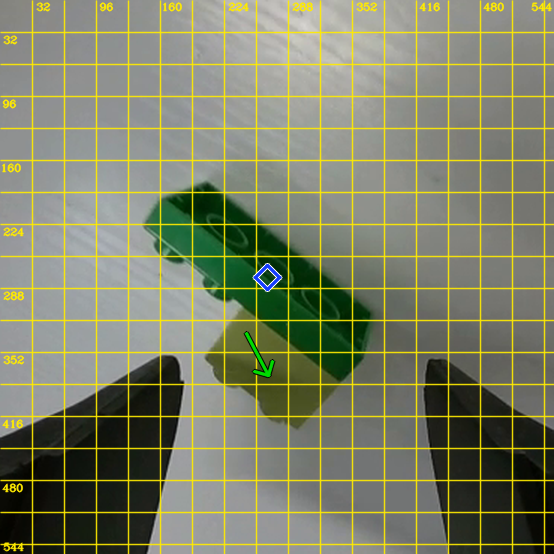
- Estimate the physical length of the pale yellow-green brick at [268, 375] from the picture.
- 32 mm.
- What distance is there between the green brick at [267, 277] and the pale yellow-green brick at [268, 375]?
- 27 mm.
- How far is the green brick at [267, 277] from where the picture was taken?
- 149 mm.
